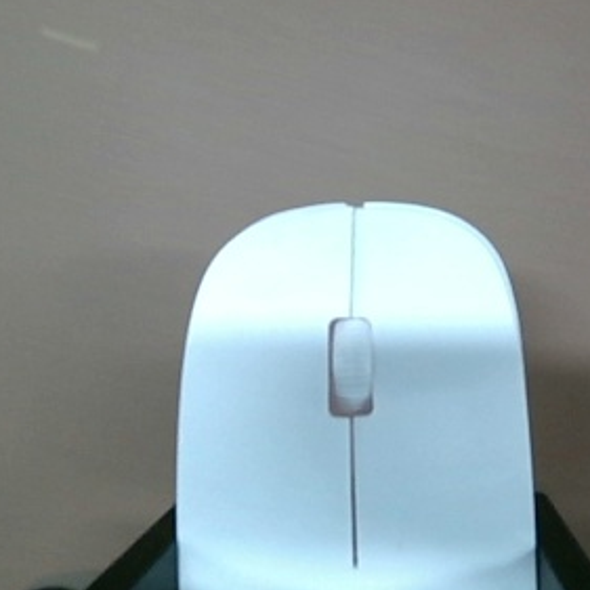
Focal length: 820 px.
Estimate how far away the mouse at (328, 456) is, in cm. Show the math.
Actual span ≈ 5.7 cm
Edges: (179, 456), (530, 456)
Span in the image = 530 - 179 = 351 px
Distance = focal length * actual span / span in the image = 820 * 5.7 / 351 = 13.3 cm
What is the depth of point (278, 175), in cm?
21.0
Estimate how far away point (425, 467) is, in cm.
13.0
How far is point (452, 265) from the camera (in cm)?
14.2
